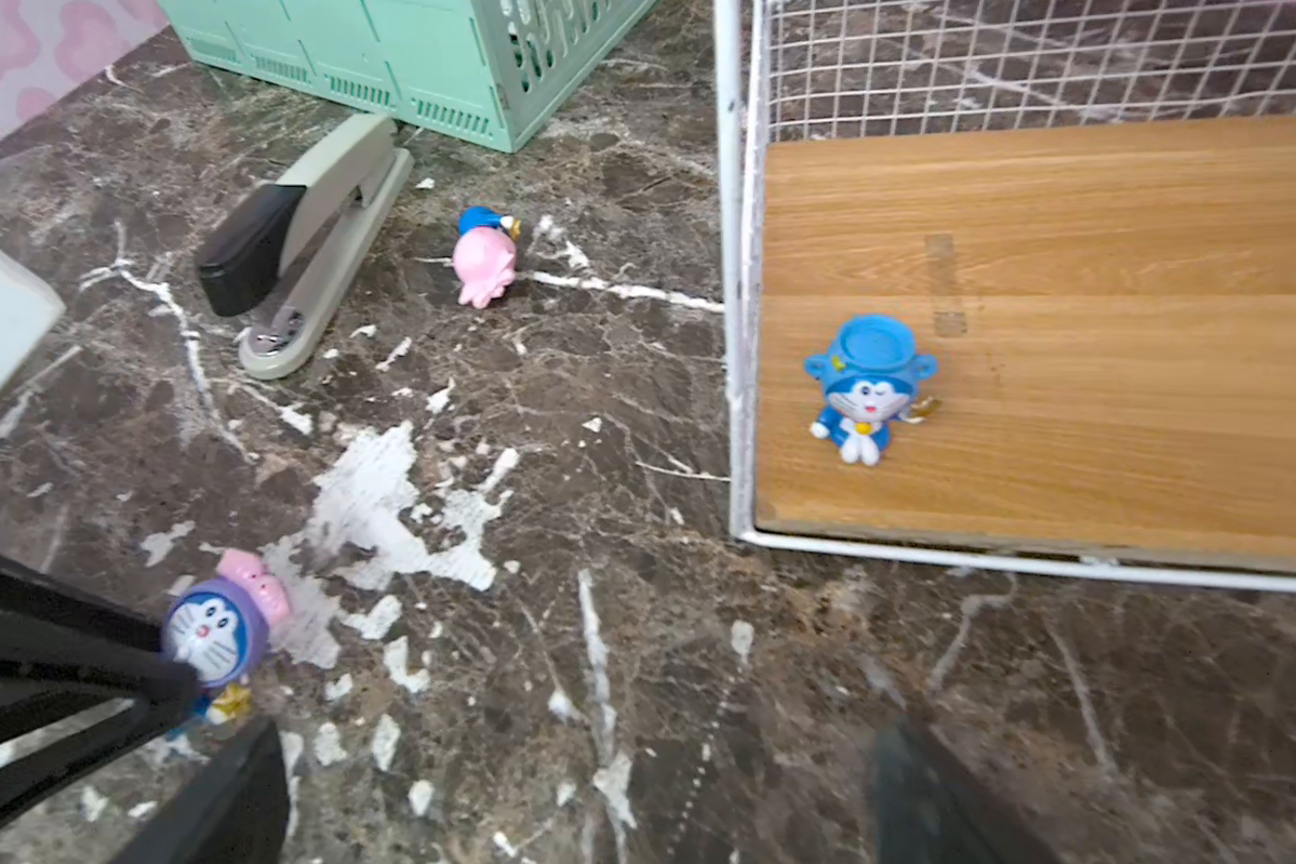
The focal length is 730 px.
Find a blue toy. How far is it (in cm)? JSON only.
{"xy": [873, 372], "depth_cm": 22.0}
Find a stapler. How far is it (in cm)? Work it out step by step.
Position in the image: (347, 177)
Opposite edges: (241, 203), (356, 265)
Size in the image = sqrt((356 - 241)^2 + (265 - 203)^2) = 131 px
True size: about 6.2 cm
Depth = focal length * true size / size in the image = 730 * 6.2 / 131 = 34.5 cm
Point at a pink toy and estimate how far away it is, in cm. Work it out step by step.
Position in the image: (239, 566)
Opposite edges: (225, 550), (288, 616)
Size in the image = sqrt((288 - 225)^2 + (616 - 550)^2) = 91 px
True size: about 2.7 cm
Depth = focal length * true size / size in the image = 730 * 2.7 / 91 = 21.7 cm
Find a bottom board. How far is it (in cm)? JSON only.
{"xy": [1269, 335], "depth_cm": 24.7}
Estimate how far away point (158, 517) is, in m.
0.310
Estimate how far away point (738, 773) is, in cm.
21.3
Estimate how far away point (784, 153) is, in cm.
34.9
